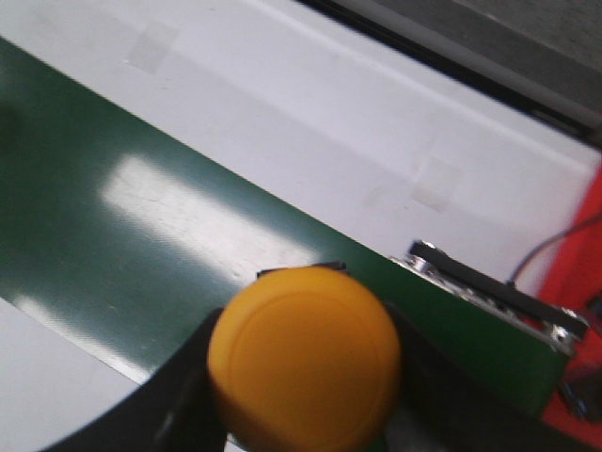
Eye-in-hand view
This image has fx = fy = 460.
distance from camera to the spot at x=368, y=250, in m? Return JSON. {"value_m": 0.302}
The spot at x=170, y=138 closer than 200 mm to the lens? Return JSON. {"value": false}
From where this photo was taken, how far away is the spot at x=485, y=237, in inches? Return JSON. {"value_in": 14.6}
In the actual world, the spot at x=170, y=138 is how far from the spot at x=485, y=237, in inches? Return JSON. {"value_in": 9.9}
